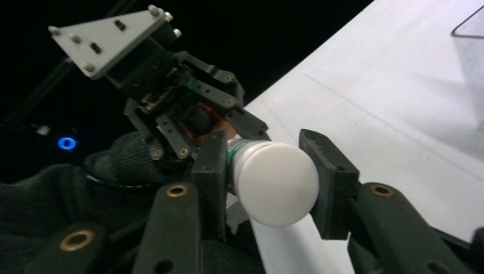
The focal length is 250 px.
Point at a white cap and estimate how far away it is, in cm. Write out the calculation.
Pixel: (274, 183)
Edge pixels: (231, 182), (317, 182)
Size in the image = 317 - 231 = 86 px
Real size ≈ 2.9 cm
Distance from the camera = focal length · real size / size in the image = 250 · 2.9 / 86 = 8.4 cm
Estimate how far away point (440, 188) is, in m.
0.204
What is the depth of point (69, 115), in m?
1.291
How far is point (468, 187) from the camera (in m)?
0.192
